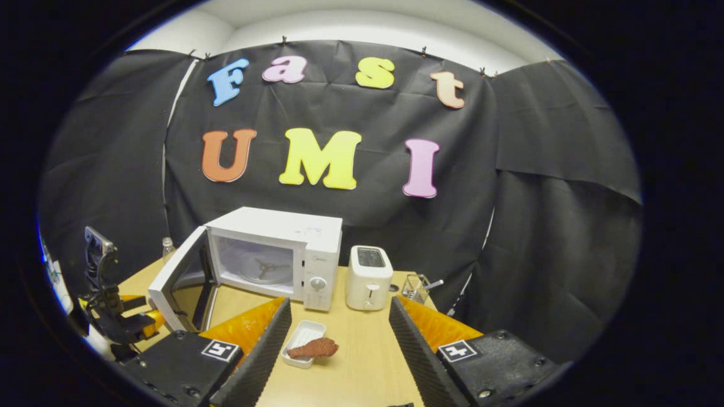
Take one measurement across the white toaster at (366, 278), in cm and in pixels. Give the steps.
True size ≈ 12.9 cm
Opposite edges: (348, 276), (391, 281)
Apparent size = √((391 − 348)² + (281 − 276)²) = 43 px
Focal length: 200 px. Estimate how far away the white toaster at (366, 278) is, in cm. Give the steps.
Depth = focal length × true size / apparent size = 200 × 12.9 / 43 = 60.0 cm
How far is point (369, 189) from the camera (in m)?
0.903
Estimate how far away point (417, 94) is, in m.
0.745
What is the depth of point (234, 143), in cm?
81.6
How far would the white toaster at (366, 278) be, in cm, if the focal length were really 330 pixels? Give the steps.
Depth = focal length × true size / apparent size = 330 × 12.9 / 43 = 99.0 cm
